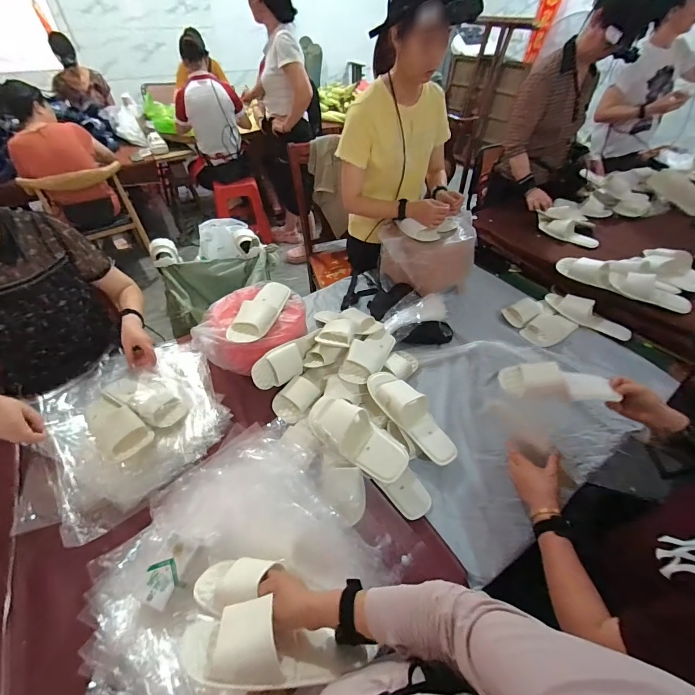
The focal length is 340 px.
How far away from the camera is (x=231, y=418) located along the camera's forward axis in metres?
0.87

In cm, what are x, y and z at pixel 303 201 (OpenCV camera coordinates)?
(-20.6, -68.6, 159.5)

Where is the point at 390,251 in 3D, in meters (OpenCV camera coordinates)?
(0.134, -0.300, 1.061)

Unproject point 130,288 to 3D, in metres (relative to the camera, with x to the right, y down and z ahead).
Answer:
(-0.685, -0.185, 1.074)

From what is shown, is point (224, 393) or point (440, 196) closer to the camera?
point (224, 393)

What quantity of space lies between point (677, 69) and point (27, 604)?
257.8 cm

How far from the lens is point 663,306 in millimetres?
1023

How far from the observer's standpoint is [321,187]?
156.2 cm

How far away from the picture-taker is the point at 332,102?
2.42m

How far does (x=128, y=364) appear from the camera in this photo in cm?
94.2

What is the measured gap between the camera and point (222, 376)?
0.94m

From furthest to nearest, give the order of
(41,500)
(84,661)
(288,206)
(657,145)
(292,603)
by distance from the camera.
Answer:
(288,206) > (657,145) > (41,500) > (84,661) > (292,603)

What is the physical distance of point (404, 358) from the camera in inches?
38.68

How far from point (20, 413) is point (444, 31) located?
130.7cm

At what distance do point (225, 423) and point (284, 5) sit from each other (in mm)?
1782

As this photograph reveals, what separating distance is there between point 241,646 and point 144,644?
22.4cm

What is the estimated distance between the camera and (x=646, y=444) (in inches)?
54.69

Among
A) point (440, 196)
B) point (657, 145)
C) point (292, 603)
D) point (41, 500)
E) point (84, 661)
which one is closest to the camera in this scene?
point (292, 603)

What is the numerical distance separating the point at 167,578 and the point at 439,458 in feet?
1.86

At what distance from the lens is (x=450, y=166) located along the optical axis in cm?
185.4

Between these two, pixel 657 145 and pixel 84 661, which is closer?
pixel 84 661

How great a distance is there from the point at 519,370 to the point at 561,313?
1.515 ft

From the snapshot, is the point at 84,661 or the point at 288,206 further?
the point at 288,206
